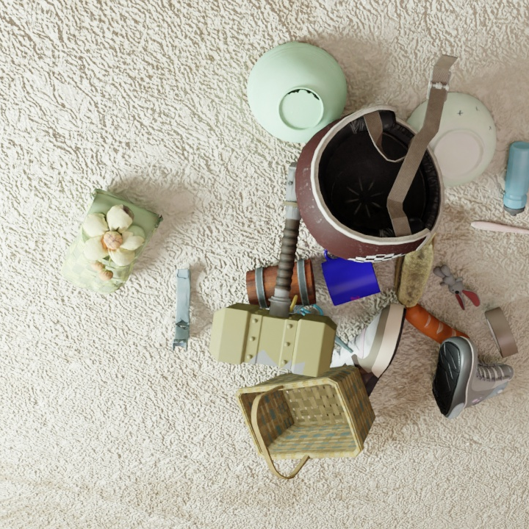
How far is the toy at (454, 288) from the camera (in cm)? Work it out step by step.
Edge pixels: (442, 264), (478, 306)
Actual span across the line of sight ≈ 10.2 cm
Span in pixels = √((478 − 442)² + (306 − 264)²) = 55 px
Focal length ≈ 670 px
Distance = focal length × actual span ÷ span in pixels = 670 × 10.2 ÷ 55 = 124.3 cm
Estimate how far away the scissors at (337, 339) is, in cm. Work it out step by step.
Edge pixels: (293, 306), (352, 351)
Actual span across the line of sight ≈ 13.2 cm
Span in pixels = √((352 − 293)² + (351 − 306)²) = 74 px
Distance = focal length × actual span ÷ span in pixels = 670 × 13.2 ÷ 74 = 119.5 cm
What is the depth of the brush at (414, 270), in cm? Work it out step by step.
Edge pixels: (434, 234), (405, 307)
Actual span across the line of sight ≈ 13.9 cm
Span in pixels = √((434 − 405)² + (307 − 234)²) = 79 px
Distance = focal length × actual span ÷ span in pixels = 670 × 13.9 ÷ 79 = 117.9 cm
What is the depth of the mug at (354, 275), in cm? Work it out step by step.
Edge pixels: (327, 252), (343, 303)
Actual span across the line of sight ≈ 9.3 cm
Span in pixels = √((343 − 327)² + (303 − 252)²) = 53 px
Distance = focal length × actual span ÷ span in pixels = 670 × 9.3 ÷ 53 = 117.6 cm
